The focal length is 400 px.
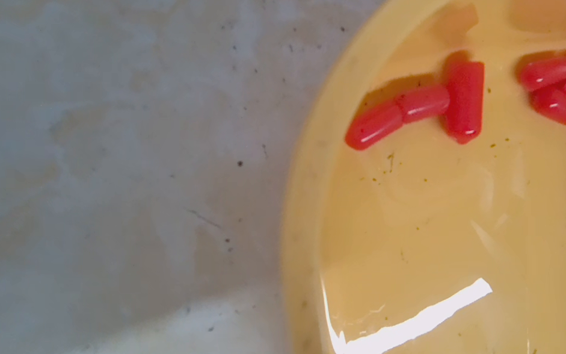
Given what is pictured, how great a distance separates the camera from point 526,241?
0.463 feet

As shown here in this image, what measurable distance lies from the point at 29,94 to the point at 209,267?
6.1cm

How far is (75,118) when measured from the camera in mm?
113

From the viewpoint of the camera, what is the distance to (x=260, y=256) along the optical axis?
0.12m

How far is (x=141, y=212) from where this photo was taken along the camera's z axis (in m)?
0.12

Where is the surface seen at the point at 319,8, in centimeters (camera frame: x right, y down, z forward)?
(1.2, -4.6, 11.9)

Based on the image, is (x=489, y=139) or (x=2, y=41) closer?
(x=2, y=41)

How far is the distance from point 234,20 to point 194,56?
1.4 centimetres

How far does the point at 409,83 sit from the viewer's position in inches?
4.97

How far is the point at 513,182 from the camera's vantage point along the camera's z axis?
0.14 metres

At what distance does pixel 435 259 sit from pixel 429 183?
2.6 centimetres

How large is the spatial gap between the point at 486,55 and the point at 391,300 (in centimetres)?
8.4

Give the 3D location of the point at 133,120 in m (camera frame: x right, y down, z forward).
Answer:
(-0.038, -0.014, 0.115)

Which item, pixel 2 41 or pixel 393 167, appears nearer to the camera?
pixel 2 41

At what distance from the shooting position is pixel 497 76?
0.426 feet

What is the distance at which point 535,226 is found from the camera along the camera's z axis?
141 mm

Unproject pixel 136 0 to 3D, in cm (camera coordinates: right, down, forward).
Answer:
(-3.6, -4.2, 11.1)

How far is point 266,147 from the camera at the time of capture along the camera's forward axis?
0.12m

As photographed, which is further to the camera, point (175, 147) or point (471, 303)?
point (471, 303)

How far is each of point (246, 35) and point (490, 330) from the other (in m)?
0.13

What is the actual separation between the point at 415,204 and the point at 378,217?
14 millimetres
